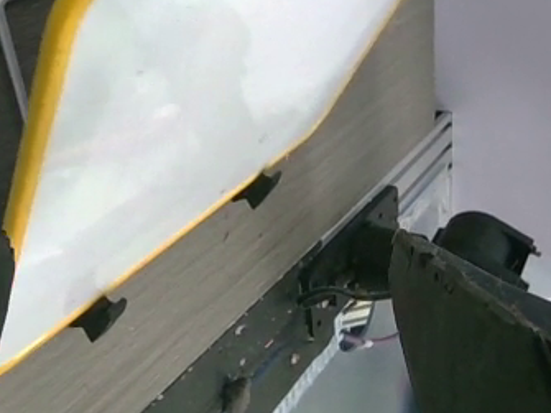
Operator: Could you check if the spot at (173, 33) is closer to the camera than 300 mm? Write 1 for yes and 0 for no.
Robot: 1
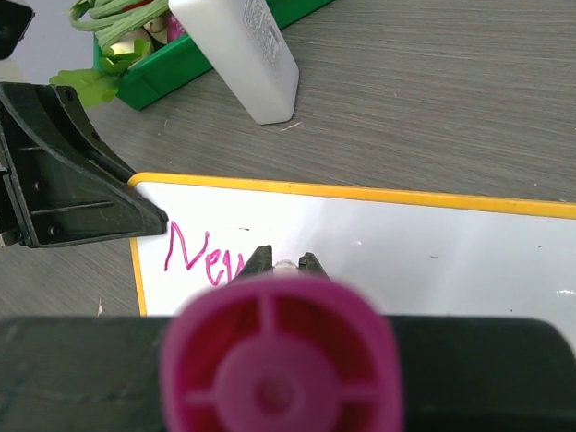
Operator: Could you check if the spot at (214, 189) is closer to the camera than 490 mm? Write 1 for yes and 0 for no.
Robot: 1
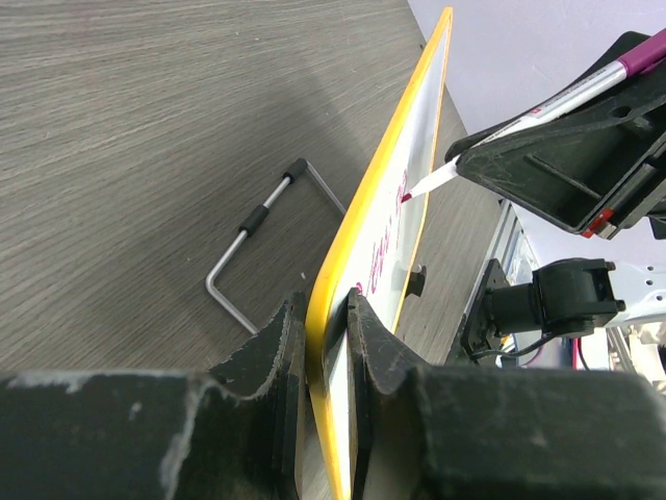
Operator: Could you check if the spot at (354, 239) is closer to the camera than 90 mm? Write 1 for yes and 0 for no.
Robot: 0
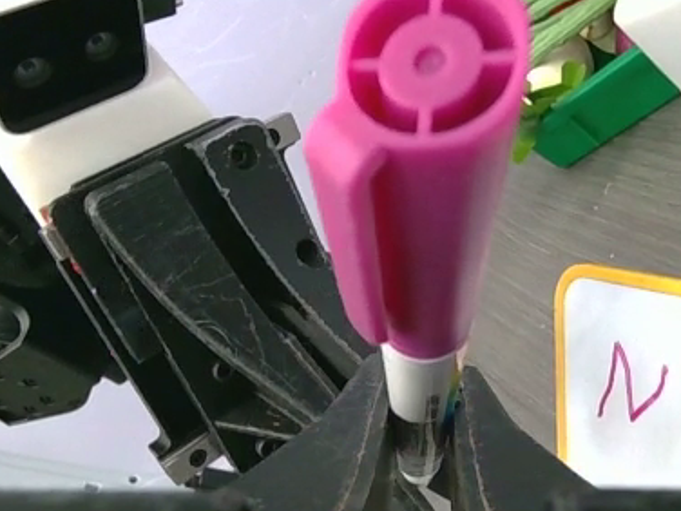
Operator: Could you check if the spot at (71, 136) is closer to the camera than 100 mm? Write 1 for yes and 0 for no.
Robot: 0
